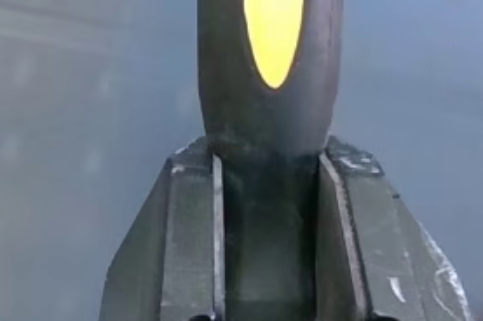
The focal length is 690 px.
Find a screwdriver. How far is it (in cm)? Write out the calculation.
Pixel: (269, 35)
Edges: (197, 61), (339, 61)
Size in the image = 339 - 197 = 142 px
Actual size ≈ 2.2 cm
Depth = focal length × actual size / size in the image = 690 × 2.2 / 142 = 10.7 cm
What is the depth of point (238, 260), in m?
0.108
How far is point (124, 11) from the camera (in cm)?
19.8
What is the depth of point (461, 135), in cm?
23.0
